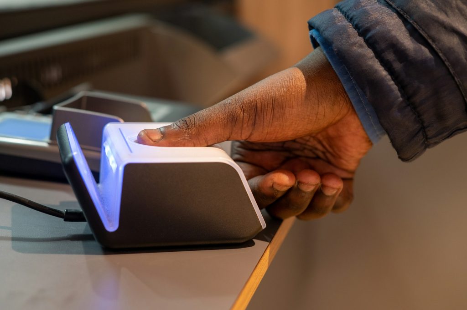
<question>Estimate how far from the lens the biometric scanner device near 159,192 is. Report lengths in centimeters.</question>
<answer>46.3 centimeters</answer>
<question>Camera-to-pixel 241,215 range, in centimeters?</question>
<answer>48.2 centimeters</answer>
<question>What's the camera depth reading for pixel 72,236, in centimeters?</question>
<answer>48.2 centimeters</answer>
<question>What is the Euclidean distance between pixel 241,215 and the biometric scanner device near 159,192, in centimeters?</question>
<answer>6.1 centimeters</answer>
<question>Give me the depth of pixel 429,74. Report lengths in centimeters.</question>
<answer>52.1 centimeters</answer>
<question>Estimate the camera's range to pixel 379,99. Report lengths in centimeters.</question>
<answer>53.1 centimeters</answer>
